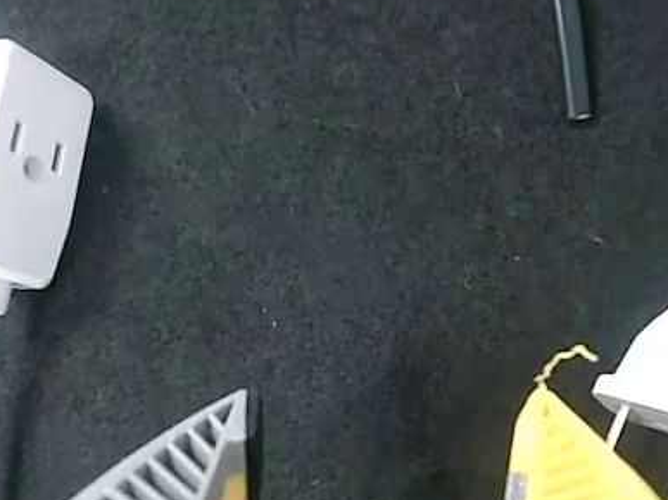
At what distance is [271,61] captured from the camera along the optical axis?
180mm

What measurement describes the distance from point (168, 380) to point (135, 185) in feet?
0.154

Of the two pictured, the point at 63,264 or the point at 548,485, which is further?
the point at 63,264

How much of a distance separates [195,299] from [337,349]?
34mm

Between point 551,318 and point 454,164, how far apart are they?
37mm

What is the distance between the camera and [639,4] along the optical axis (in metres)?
0.161

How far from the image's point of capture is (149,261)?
0.175 metres

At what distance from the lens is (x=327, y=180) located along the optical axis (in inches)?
6.63

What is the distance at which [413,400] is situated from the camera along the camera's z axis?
0.151 metres

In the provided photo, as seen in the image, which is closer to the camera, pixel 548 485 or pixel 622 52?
pixel 548 485

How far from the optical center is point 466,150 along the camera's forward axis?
0.531 feet

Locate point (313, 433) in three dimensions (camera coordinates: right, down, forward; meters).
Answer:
(-0.004, 0.037, 0.154)

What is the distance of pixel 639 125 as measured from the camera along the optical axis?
15.4 centimetres

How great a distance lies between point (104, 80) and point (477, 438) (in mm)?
122

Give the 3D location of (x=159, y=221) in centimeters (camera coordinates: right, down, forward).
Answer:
(-4.0, -0.6, 17.7)

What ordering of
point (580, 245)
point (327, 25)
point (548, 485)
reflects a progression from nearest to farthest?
point (548, 485)
point (580, 245)
point (327, 25)

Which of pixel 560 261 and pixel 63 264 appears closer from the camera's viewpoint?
pixel 560 261

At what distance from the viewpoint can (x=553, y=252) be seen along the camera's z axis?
0.152 m

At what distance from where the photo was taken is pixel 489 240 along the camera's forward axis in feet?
0.510

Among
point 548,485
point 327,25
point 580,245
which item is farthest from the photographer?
point 327,25

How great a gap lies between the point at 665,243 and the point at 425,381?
0.165 ft

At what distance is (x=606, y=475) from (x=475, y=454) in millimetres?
43

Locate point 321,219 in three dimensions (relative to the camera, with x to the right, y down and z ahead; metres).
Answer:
(-0.003, -0.006, 0.166)
